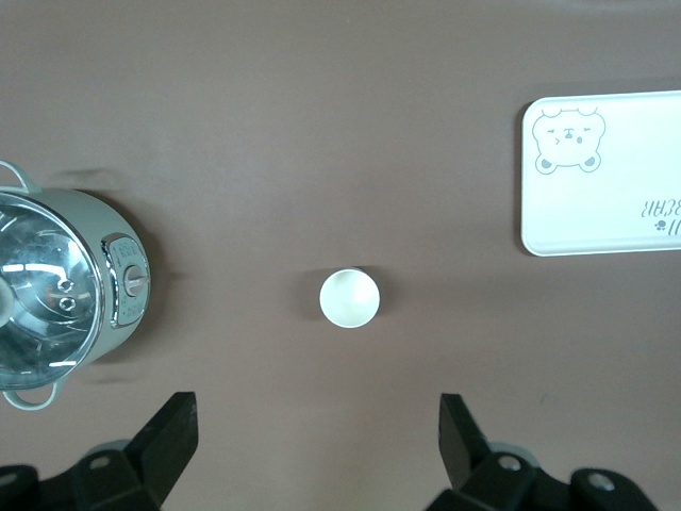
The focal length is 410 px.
- Measured from the camera, what are the coordinates of the cup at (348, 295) along x right, y down, z forward? Please use centimetres.
= (0.6, 4.8, 56.8)
